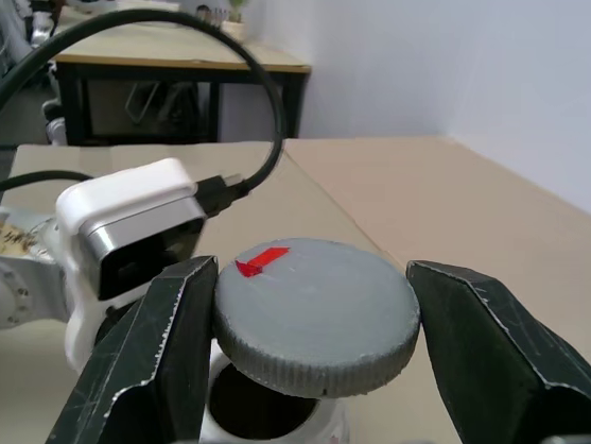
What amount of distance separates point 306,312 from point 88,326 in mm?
117

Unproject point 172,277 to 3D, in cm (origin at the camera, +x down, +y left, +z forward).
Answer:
(1.1, 2.4, 8.2)

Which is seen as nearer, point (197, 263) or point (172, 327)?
point (172, 327)

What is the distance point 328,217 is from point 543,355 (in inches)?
19.00

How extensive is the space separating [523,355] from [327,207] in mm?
507

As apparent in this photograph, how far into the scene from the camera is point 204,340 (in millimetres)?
87

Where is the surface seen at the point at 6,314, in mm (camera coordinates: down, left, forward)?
(51, 158, 221)

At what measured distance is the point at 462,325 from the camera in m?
0.079

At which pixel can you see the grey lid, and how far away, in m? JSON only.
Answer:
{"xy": [315, 313], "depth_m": 0.088}

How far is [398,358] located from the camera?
82 mm

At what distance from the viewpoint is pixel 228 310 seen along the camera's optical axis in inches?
3.53

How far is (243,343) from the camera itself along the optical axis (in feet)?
0.270

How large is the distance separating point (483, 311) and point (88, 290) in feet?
0.463

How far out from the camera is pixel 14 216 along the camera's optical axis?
0.228 metres

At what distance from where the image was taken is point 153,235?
0.140 metres

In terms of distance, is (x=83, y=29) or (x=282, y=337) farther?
(x=83, y=29)

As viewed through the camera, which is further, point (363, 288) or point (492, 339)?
point (363, 288)

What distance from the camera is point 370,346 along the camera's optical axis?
81mm
